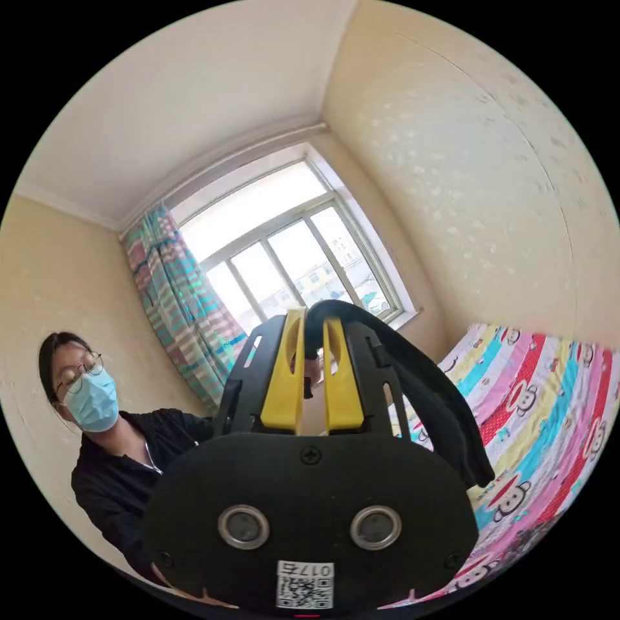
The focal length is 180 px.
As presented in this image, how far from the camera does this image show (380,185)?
132.1cm

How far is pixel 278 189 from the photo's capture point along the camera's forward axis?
61.69 inches

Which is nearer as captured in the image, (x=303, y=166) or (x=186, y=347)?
(x=186, y=347)

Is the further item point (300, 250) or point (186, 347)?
point (300, 250)

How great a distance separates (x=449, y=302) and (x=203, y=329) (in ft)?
6.863

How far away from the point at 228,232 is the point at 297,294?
89.7 centimetres

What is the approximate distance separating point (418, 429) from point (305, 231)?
1776 millimetres

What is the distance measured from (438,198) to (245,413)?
5.029 feet

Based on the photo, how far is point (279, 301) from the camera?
158.7 cm

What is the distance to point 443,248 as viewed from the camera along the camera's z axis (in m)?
1.149

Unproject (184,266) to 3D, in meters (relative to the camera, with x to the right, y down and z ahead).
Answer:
(-0.940, -0.379, 1.165)

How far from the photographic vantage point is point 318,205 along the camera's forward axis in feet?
5.184

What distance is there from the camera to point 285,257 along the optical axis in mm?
1581

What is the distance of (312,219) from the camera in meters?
1.605

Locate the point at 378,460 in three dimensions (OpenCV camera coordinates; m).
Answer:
(0.021, 0.043, 0.042)

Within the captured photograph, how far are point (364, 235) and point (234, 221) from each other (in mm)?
1261

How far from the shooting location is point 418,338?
1511 millimetres

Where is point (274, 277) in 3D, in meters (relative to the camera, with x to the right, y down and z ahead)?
(-0.297, -0.345, 1.574)

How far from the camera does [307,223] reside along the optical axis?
1.577 m

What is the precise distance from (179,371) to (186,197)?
151.7 centimetres
